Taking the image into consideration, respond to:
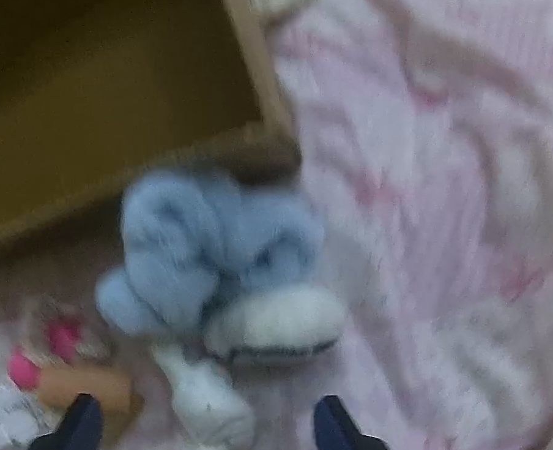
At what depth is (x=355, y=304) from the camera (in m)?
0.167

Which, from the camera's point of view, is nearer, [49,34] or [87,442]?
[87,442]

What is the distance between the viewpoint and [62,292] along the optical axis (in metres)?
0.215

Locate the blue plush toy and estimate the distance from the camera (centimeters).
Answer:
[211, 242], 12.5 centimeters

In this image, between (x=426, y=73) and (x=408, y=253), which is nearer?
(x=408, y=253)

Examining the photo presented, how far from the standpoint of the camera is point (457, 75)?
0.210 metres

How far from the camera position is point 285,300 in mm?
129

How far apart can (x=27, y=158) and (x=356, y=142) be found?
0.235 m

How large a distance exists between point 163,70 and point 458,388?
0.797ft

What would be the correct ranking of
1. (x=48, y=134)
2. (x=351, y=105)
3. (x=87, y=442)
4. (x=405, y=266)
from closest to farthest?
(x=87, y=442) < (x=405, y=266) < (x=351, y=105) < (x=48, y=134)

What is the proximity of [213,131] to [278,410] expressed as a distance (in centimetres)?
15.6

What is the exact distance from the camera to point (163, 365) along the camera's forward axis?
0.481 feet

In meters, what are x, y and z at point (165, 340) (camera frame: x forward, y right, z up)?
(0.150, -0.047, -0.049)

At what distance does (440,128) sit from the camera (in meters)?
0.198

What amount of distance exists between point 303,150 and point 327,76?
6.1 cm

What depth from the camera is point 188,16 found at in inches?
8.70

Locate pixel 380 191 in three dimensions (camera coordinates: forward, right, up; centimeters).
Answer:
(18.2, 5.2, 1.8)

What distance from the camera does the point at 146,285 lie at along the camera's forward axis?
128mm
